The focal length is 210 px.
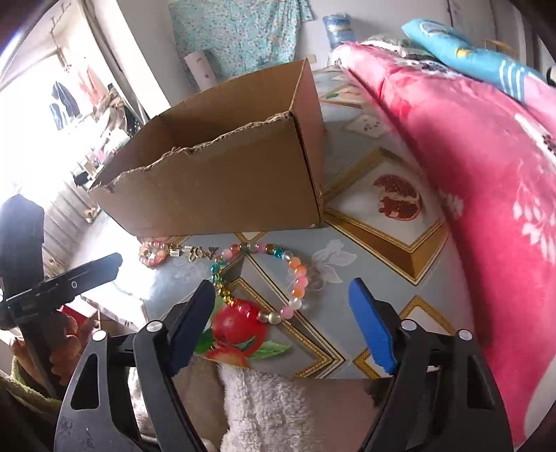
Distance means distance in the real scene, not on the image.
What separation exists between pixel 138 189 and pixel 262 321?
18.5cm

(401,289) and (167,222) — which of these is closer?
(401,289)

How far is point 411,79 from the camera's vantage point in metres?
0.32

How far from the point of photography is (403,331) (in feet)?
0.22

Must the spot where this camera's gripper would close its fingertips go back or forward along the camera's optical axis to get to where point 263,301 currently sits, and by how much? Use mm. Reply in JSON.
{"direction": "forward", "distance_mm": 40}

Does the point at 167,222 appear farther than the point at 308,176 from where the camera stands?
Yes

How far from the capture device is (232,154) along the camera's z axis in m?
0.15

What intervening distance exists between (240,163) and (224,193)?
40 millimetres

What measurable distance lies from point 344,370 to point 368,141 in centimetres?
27.1

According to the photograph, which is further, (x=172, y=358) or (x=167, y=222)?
(x=167, y=222)

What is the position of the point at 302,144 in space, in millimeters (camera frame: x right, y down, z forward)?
(11, -64, 139)

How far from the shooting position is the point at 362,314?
0.303ft

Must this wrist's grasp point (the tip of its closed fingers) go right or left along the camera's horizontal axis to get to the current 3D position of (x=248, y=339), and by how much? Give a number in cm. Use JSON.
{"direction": "left", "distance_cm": 3.0}

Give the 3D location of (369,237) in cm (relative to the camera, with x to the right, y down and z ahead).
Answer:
(7.3, 0.0, 18.1)

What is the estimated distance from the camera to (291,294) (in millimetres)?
166

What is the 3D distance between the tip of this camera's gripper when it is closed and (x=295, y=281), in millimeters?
42

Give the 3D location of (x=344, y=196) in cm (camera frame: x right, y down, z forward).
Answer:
(6.0, -4.2, 21.6)

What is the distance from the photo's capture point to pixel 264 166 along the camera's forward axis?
0.16 metres

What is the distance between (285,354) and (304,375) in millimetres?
22

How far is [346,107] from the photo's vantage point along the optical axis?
1.116 feet

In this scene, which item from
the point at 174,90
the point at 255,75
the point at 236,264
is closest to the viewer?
the point at 236,264

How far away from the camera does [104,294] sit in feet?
0.74

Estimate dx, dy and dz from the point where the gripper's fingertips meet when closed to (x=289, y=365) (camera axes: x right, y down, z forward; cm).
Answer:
(0.1, 5.6, 0.8)

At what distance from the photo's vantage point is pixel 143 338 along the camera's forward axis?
0.06m

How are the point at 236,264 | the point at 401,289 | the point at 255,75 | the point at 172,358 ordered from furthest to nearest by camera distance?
the point at 255,75 > the point at 236,264 > the point at 401,289 > the point at 172,358

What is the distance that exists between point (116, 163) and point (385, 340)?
368mm

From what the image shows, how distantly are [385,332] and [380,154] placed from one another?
0.24 meters
